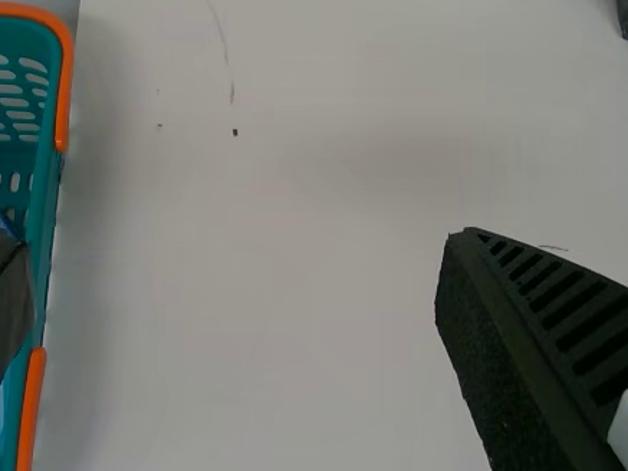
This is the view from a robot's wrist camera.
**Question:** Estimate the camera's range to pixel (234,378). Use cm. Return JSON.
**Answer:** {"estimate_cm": 36.9}

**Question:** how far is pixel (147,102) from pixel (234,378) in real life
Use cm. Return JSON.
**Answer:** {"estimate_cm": 21.6}

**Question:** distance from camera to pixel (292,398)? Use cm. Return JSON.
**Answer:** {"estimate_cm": 37.1}

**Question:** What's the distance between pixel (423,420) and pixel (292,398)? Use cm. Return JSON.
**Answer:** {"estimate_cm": 8.7}

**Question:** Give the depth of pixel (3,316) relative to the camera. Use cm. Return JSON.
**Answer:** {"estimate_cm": 9.5}

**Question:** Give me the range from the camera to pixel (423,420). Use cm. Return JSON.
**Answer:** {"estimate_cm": 37.9}

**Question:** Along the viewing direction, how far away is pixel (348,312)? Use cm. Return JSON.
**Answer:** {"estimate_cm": 39.4}

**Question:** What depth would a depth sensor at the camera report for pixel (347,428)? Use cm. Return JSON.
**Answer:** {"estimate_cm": 37.0}

